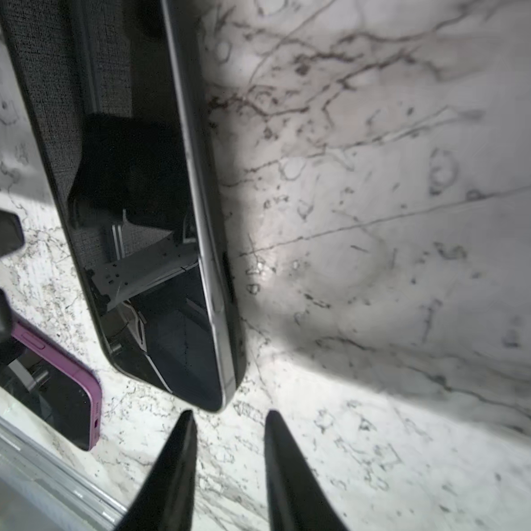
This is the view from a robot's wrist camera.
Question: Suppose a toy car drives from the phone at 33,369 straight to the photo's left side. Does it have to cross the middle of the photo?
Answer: no

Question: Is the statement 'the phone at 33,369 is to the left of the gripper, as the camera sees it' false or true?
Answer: true

